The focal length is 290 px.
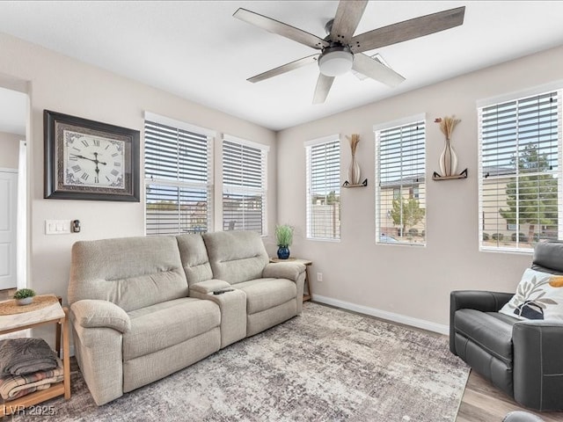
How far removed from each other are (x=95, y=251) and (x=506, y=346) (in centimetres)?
314

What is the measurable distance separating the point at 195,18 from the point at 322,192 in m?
2.72

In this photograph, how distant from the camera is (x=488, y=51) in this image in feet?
8.16

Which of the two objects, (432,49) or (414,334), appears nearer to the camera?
(432,49)

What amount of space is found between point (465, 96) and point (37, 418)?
433cm

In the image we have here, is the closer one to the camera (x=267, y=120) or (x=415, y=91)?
(x=415, y=91)

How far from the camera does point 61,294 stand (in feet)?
8.31

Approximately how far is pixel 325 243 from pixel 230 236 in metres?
1.39

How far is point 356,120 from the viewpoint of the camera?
376 cm

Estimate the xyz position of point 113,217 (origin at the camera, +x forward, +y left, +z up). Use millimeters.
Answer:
(2871, 1696, -66)

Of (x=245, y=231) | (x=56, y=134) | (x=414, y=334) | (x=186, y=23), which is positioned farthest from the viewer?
(x=245, y=231)

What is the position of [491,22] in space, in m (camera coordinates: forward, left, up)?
(2.10, -1.54, 1.39)

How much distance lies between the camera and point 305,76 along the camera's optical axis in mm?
2877

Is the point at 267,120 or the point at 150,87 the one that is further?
the point at 267,120

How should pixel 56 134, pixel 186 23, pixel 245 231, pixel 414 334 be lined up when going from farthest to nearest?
pixel 245 231 → pixel 414 334 → pixel 56 134 → pixel 186 23

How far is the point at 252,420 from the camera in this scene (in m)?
1.77

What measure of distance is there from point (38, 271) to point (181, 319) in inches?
51.7

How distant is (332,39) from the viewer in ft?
6.11

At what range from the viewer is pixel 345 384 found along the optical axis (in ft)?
7.01

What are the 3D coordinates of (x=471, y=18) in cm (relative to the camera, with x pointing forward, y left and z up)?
(205, -137, 139)

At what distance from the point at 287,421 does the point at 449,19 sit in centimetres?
251

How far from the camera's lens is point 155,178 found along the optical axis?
10.6 feet

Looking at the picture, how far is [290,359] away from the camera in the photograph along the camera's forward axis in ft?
8.25
